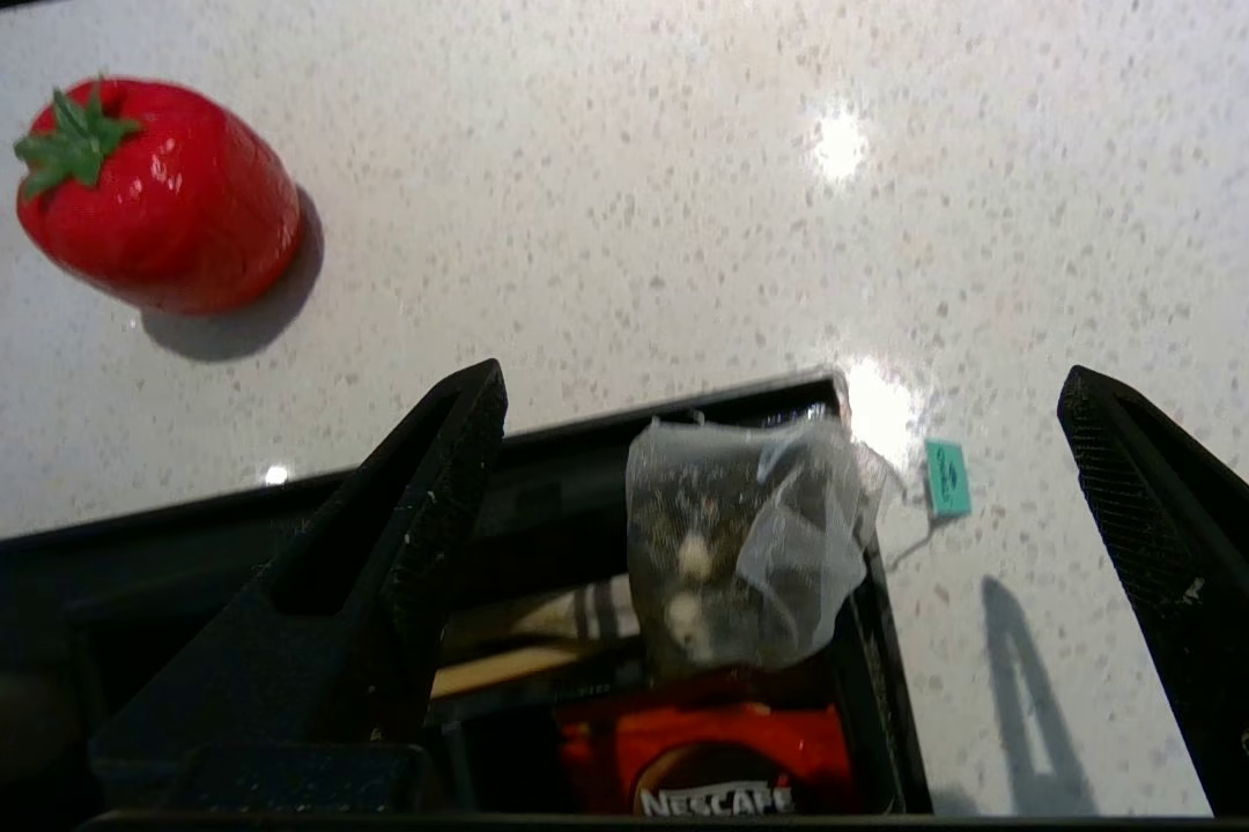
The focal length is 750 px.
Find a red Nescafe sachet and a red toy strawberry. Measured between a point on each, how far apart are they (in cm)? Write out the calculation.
Red Nescafe sachet: pixel (710, 774), depth: about 14.2 cm
Red toy strawberry: pixel (155, 191), depth: about 22.6 cm
Difference across the image: about 21.9 cm
Depth difference = 22.6 - 14.2 = 8.4 cm
Total distance = sqrt(difference across the image^2 + depth difference^2) = sqrt(21.9^2 + 8.4^2) = 23.5 cm
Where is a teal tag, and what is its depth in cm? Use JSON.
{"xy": [947, 477], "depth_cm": 22.4}
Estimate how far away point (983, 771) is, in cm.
20.4
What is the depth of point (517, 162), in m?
0.278
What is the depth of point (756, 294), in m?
0.249
